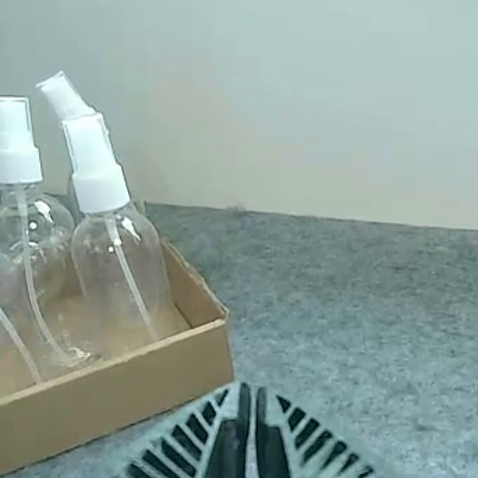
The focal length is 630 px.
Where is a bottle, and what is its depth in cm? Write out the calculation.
Pixel: (116, 245)
Edges: (73, 243), (146, 220)
Size in the image = √((146 - 73)² + (243 - 220)²) = 77 px
Physical size ≈ 3.6 cm
Distance = focal length · physical size / size in the image = 630 · 3.6 / 77 = 29.5 cm
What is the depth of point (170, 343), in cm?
29.8
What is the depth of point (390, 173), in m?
0.46
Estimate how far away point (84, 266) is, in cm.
30.1
